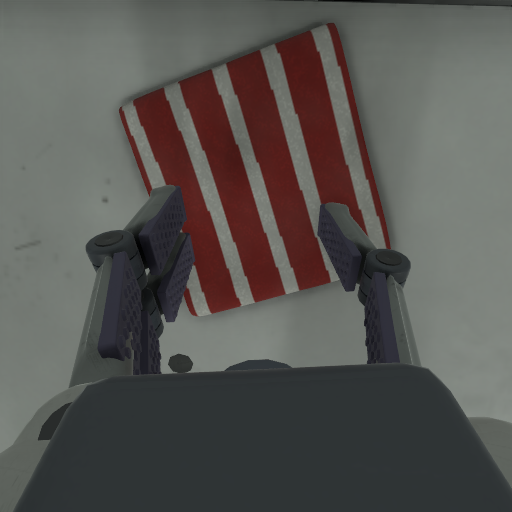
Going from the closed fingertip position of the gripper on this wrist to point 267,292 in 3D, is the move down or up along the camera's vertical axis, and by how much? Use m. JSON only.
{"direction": "down", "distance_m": 0.035}

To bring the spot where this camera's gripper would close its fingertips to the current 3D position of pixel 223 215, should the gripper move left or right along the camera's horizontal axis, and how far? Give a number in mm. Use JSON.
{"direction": "left", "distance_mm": 22}

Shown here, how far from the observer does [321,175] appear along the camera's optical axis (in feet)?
0.612

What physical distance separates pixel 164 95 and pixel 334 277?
170 millimetres

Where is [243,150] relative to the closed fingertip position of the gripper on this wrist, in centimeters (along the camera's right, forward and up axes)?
(-0.8, 5.5, 6.3)

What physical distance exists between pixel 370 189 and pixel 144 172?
0.156 meters

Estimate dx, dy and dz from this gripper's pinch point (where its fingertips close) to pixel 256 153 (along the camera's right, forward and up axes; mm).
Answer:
(1, 55, 61)

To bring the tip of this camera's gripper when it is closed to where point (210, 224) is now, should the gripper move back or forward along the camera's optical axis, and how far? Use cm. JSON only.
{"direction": "forward", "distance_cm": 6.5}

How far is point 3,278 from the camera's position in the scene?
224mm

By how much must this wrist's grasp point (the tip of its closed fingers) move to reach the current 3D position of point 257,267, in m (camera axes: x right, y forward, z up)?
(0.002, 0.064, -0.017)

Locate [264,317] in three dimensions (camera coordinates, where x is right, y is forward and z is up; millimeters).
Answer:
(7, 214, -48)

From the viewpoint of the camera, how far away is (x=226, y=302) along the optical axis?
199 millimetres

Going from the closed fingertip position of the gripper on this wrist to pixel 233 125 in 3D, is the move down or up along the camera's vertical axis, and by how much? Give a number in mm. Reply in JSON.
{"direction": "up", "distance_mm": 79}

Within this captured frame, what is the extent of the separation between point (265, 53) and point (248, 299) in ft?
0.535

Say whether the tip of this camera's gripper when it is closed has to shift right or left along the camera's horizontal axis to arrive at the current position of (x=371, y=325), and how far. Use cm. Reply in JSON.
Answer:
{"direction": "right", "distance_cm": 3.6}

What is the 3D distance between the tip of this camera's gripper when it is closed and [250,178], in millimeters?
74

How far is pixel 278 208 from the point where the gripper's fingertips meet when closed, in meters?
0.067

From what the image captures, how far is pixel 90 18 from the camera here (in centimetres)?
18.8

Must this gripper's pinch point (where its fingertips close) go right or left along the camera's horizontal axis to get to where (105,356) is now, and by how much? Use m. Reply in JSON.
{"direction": "left", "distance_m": 0.030}

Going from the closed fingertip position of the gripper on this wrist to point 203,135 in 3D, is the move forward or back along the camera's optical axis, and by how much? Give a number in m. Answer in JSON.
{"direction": "forward", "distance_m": 0.054}
